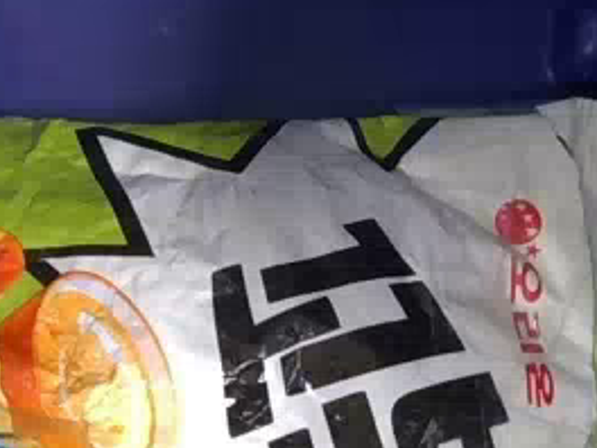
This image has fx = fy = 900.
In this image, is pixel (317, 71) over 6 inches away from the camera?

yes

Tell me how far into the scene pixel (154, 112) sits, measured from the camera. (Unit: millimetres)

214 millimetres

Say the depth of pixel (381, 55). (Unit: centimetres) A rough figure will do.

22 centimetres

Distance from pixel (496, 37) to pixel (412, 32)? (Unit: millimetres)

21 millimetres

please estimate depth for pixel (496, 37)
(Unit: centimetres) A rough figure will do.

23 centimetres

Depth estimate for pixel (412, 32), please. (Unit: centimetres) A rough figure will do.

23 centimetres

